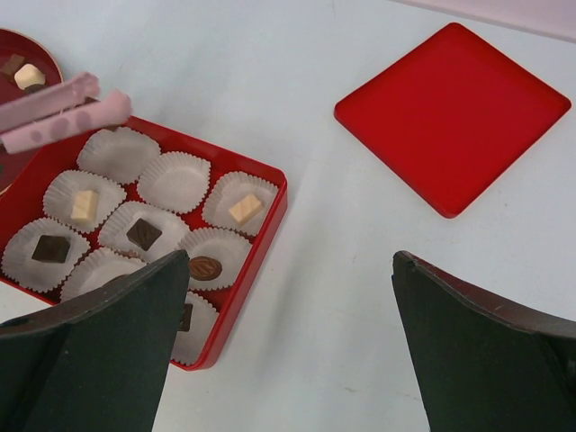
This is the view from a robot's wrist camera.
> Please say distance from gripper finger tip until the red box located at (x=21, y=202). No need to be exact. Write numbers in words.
Thirty-four centimetres.
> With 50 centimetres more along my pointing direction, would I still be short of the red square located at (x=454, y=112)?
No.
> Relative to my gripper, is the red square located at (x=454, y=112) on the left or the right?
Right.
